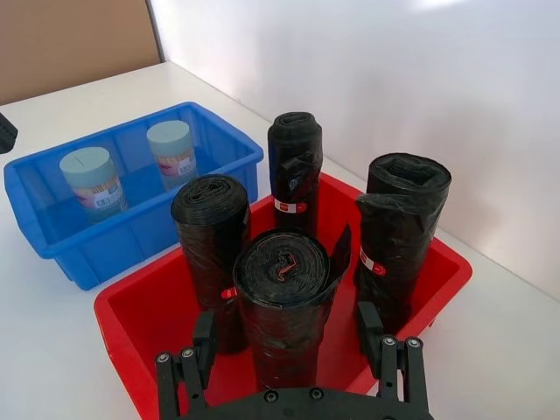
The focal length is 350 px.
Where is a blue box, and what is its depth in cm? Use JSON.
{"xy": [52, 246], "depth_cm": 29.3}
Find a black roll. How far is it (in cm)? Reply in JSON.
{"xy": [282, 289], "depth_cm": 14.9}
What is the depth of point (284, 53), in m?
0.470
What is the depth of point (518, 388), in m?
0.268
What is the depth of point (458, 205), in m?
0.364
